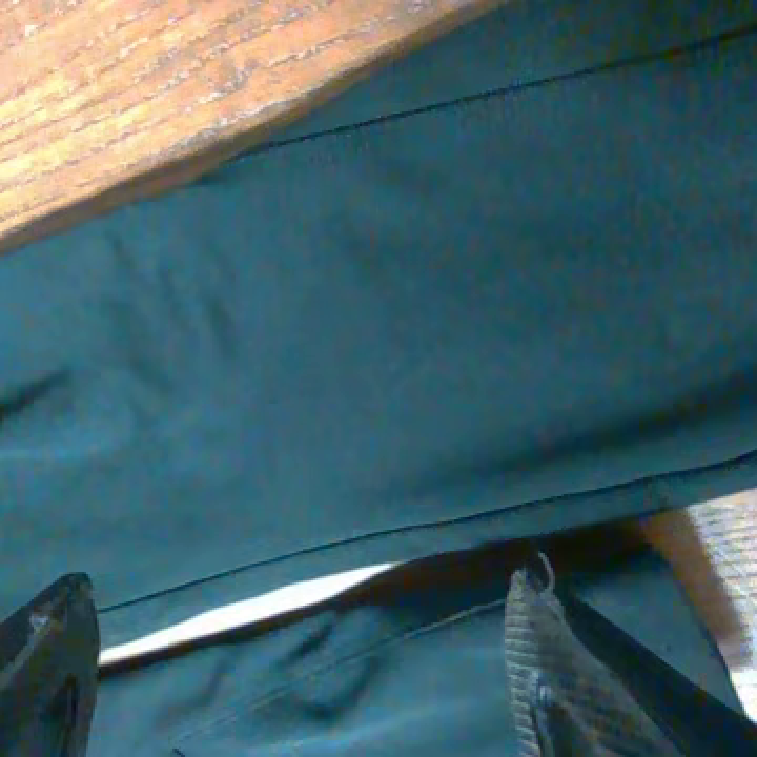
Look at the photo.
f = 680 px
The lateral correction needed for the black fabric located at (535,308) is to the right.
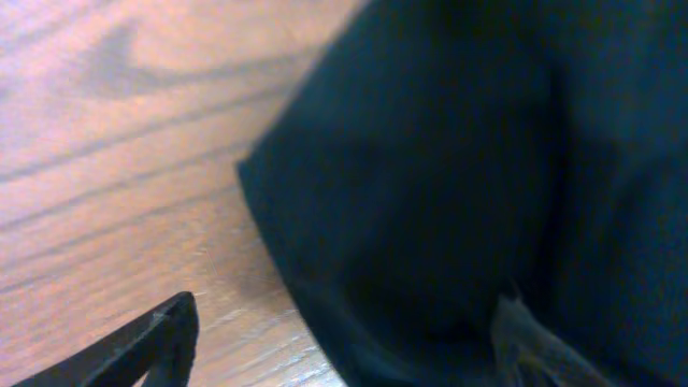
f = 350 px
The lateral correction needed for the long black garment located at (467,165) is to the right.
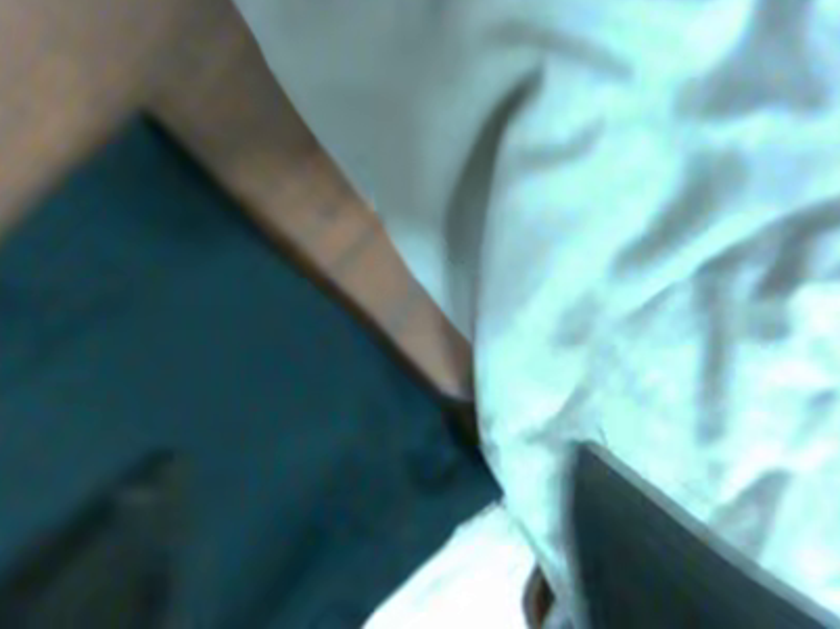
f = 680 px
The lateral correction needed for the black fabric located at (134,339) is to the left.
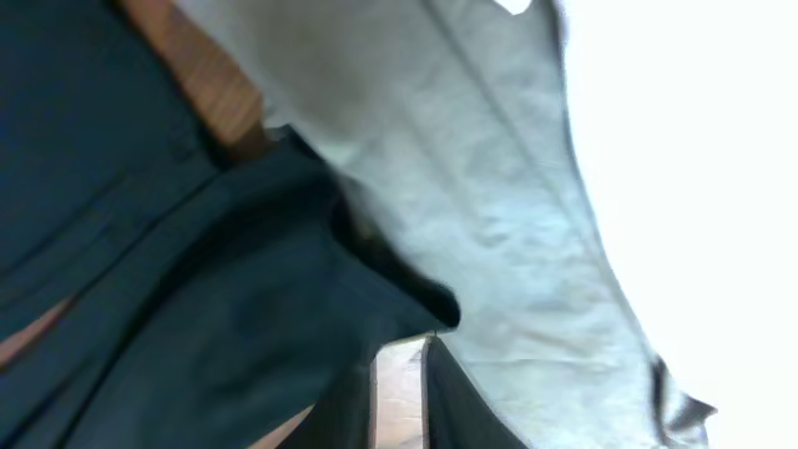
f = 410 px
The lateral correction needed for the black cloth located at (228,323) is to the left.
